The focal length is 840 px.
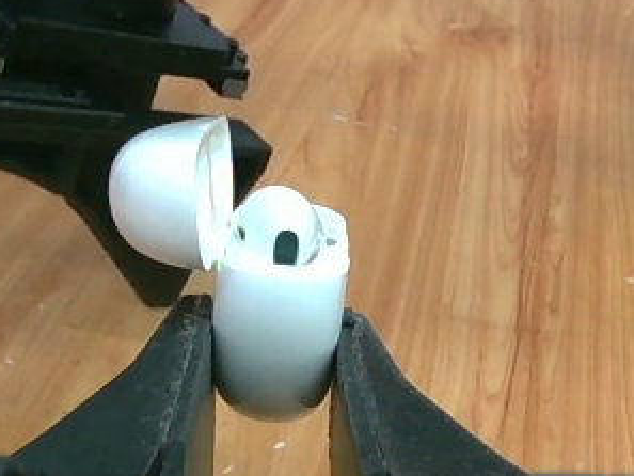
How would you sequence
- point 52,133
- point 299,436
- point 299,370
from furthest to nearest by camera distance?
point 52,133 → point 299,370 → point 299,436

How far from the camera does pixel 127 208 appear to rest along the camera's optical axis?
0.408 ft

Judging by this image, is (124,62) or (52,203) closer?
(124,62)

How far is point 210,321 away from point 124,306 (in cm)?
22.6

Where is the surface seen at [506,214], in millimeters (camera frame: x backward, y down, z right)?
(-415, -12, 93)

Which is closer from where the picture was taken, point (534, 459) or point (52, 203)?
point (534, 459)

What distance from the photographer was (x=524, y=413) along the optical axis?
1.070ft

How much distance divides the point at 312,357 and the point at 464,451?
0.135 ft

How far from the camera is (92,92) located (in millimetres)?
228

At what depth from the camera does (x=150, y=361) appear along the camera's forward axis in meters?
0.106

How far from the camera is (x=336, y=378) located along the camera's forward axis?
0.111 metres

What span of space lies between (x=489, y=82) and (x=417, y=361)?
23.1cm

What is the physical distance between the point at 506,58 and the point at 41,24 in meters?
0.379

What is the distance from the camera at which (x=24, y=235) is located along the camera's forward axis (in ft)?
1.197

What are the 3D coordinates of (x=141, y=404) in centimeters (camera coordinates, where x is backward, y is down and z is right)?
(-9.1, 1.8, -1.9)

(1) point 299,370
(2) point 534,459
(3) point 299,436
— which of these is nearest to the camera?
(3) point 299,436

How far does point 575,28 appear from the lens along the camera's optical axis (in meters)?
0.572

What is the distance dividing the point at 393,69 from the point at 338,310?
15.85 inches

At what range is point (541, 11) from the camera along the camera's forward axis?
0.587 meters

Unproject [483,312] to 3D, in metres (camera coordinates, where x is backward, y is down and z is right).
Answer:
(-0.363, 0.032, 0.071)

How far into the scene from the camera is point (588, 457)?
31.5 centimetres

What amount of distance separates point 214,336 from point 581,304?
28.6 centimetres
